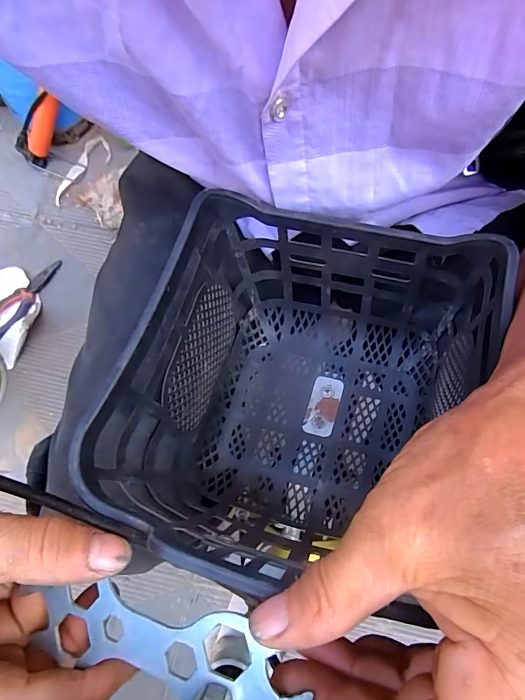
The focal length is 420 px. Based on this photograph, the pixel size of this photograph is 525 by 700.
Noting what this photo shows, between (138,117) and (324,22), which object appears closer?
(324,22)

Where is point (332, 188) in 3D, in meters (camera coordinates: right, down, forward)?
(0.044, -0.095, 0.268)

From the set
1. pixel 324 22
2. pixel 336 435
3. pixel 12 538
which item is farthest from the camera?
pixel 336 435

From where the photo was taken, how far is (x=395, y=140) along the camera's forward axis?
24.4 centimetres

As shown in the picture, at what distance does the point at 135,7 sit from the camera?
0.677 ft

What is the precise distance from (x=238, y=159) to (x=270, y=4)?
0.072 meters

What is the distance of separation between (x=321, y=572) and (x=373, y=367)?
0.229 meters

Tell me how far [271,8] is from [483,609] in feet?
0.813

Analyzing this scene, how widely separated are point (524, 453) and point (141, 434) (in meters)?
0.192

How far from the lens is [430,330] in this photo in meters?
0.305

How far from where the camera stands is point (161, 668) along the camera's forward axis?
5.58 inches

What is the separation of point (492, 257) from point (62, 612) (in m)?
0.267

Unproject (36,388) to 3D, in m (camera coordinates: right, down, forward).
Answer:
(-0.407, 0.078, 0.794)

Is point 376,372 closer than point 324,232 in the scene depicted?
No

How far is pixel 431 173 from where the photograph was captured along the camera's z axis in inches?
9.85

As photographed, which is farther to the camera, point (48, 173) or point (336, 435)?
point (48, 173)

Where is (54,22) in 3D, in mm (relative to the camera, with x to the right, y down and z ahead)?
(-94, -148, 226)

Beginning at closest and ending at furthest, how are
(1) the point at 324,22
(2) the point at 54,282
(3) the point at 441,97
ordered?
1. (1) the point at 324,22
2. (3) the point at 441,97
3. (2) the point at 54,282

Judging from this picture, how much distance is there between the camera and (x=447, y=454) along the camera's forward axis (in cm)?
11.5

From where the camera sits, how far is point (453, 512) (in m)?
0.103

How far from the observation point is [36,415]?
77.7 centimetres

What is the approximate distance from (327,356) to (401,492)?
0.231 metres

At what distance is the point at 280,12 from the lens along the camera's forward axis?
21.1 centimetres
